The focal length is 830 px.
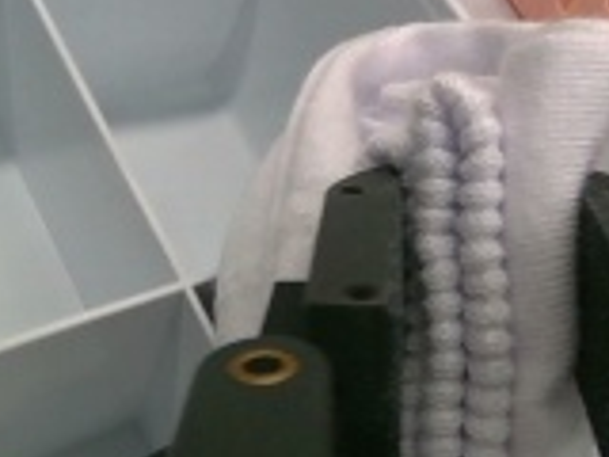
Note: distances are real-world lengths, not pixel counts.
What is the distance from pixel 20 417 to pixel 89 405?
13 mm

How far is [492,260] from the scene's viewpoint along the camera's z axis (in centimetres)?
9.7

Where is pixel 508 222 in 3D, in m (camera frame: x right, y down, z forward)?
(0.025, -0.001, 0.098)

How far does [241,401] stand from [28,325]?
0.123m

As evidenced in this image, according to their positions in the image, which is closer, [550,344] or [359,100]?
[550,344]

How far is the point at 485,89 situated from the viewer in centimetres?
10.4

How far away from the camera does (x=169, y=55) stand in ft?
0.689

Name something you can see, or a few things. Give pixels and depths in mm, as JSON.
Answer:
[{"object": "folded white sock", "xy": [489, 188], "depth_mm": 98}]

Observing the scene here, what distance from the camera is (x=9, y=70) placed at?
0.179m

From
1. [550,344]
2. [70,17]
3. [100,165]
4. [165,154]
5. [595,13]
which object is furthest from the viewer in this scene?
[595,13]

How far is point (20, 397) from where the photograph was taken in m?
0.133

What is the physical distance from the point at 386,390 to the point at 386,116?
1.87 inches

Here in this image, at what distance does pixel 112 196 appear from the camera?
0.481 feet

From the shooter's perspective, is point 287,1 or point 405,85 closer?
point 405,85

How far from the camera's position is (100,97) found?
209 mm

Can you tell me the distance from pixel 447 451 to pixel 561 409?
14 mm

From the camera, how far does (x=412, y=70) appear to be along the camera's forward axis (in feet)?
0.389

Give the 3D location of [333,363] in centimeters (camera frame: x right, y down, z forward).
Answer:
(0.3, 1.2, 7.7)
